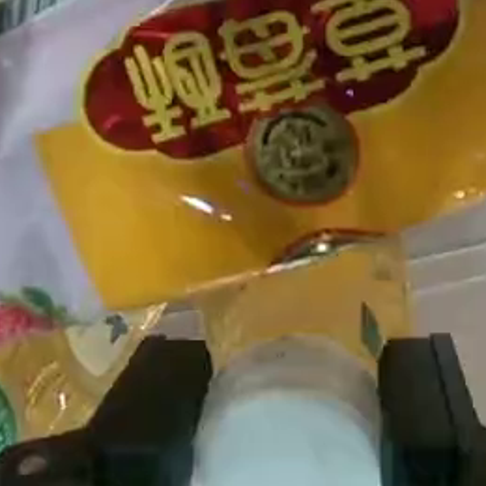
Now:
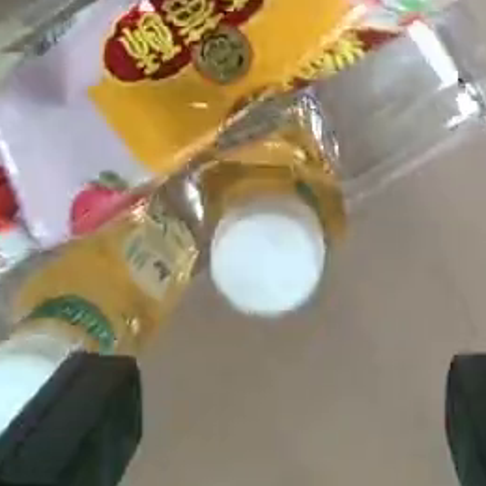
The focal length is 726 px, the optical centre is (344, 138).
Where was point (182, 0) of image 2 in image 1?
[259, 30]
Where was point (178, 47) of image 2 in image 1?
[226, 112]
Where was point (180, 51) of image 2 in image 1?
[228, 120]
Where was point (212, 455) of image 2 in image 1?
out of view
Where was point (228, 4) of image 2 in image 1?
[343, 66]
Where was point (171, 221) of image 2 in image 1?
hidden
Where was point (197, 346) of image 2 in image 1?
hidden
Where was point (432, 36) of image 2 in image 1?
out of view
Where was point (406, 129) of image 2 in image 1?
out of view
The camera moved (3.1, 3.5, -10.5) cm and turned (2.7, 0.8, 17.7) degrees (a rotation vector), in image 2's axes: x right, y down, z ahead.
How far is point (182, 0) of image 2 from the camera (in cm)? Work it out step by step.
Match in image 1: (259, 30)
Lens distortion: small
Without the rotation = (259, 30) rotated by (-2.7, -0.8, -17.7) degrees = (226, 96)
Parallax in y = 96 - 0 = 96 px
Pixels from centre = 96 - 138 = -42 px
Depth = (focal length * move down - pixels from centre * move ahead) / parallax = (726 * 3.5 - (-42) * (-10.5)) / 96 = (2541 - 441) / 96 = 2100 / 96 = 21.9 cm
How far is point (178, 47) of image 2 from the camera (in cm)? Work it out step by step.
Match in image 1: (226, 112)
Lens distortion: small
Without the rotation = (226, 112) rotated by (-2.7, -0.8, -17.7) degrees = (219, 184)
Parallax in y = 184 - 47 = 137 px
Pixels from centre = 184 - 138 = 46 px
Depth = (focal length * move down - pixels from centre * move ahead) / parallax = (726 * 3.5 - 46 * (-10.5)) / 137 = (2541 - (-483)) / 137 = 3024 / 137 = 22.1 cm
